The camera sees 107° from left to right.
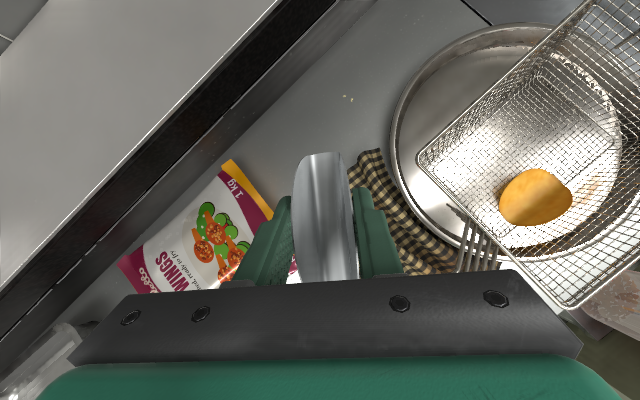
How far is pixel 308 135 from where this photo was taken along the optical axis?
45.2cm

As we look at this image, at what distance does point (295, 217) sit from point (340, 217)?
4.5 cm

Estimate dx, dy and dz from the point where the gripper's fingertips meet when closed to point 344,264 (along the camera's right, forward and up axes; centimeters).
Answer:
(1.4, 1.5, -4.2)

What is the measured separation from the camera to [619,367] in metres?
0.783

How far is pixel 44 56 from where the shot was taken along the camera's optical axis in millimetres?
355

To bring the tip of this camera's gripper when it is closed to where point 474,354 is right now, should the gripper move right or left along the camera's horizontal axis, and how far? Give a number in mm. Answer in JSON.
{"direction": "right", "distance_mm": 26}

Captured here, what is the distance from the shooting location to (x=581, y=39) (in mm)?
369

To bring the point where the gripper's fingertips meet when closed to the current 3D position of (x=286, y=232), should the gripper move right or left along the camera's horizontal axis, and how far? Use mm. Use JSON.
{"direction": "left", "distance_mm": 20}

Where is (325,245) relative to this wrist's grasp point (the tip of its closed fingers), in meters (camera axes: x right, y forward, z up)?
(0.000, 0.017, -0.029)

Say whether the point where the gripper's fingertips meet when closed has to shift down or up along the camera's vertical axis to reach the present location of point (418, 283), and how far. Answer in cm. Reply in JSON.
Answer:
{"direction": "down", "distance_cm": 1.8}

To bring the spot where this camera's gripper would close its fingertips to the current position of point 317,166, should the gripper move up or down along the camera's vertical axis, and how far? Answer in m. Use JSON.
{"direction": "up", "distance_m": 0.028}

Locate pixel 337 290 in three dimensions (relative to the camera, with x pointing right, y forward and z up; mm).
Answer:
(5, 62, -24)

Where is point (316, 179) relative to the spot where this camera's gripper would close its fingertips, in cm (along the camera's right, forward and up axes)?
(-0.6, 1.9, 1.8)

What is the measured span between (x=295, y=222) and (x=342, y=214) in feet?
0.148

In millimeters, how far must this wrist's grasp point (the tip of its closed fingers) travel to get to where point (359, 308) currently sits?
99

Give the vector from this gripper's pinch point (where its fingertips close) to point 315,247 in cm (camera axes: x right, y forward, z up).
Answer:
(-0.7, 1.2, -3.0)

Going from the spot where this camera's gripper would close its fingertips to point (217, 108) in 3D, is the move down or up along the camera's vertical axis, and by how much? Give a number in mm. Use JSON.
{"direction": "up", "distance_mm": 147}

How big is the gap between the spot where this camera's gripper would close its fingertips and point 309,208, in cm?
1.4

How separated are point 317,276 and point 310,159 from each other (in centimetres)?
8.2

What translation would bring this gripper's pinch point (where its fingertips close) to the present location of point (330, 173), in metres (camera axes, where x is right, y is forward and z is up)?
(0.004, 0.018, 0.022)
